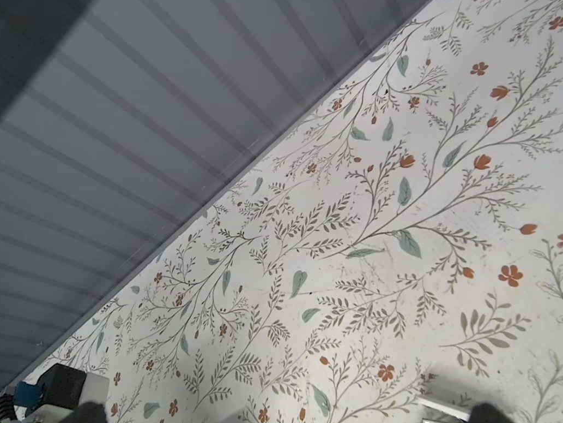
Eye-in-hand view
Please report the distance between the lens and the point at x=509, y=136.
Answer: 33.9 cm.
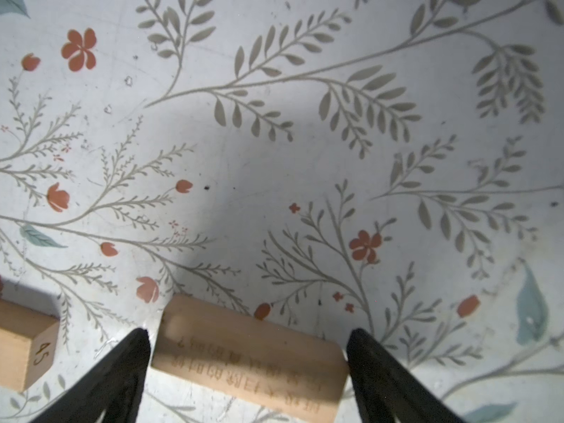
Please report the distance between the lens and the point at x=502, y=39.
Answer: 9.9 cm.
